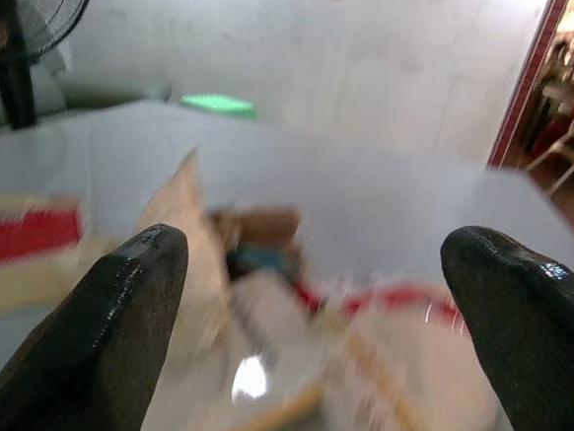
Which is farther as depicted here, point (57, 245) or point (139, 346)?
point (57, 245)

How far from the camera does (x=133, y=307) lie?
67mm

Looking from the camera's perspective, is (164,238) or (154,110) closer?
(164,238)

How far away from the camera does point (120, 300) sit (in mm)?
65

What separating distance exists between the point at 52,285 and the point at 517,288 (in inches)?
10.63

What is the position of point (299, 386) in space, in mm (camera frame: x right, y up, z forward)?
(6, -84, 195)

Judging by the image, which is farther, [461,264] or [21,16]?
[21,16]

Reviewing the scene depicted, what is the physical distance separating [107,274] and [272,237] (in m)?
0.231

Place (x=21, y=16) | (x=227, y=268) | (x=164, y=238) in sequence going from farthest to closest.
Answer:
(x=21, y=16)
(x=227, y=268)
(x=164, y=238)

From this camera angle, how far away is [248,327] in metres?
0.232

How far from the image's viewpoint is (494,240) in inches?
3.49

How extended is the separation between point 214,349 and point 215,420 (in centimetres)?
4.5

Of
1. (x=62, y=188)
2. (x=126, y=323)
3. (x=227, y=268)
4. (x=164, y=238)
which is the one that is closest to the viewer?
(x=126, y=323)

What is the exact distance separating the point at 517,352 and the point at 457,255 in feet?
0.093

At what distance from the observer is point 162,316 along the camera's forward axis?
84 mm

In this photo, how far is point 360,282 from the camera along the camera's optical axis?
11.91 inches

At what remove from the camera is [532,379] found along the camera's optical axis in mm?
70

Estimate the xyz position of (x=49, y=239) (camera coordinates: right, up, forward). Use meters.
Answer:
(-0.172, -0.017, 0.285)

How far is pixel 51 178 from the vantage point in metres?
0.435

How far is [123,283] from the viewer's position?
0.225ft

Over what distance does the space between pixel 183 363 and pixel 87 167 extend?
354 mm

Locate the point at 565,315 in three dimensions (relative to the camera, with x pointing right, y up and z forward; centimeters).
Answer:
(4.4, -1.6, 6.4)

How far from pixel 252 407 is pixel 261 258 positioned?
0.369 feet
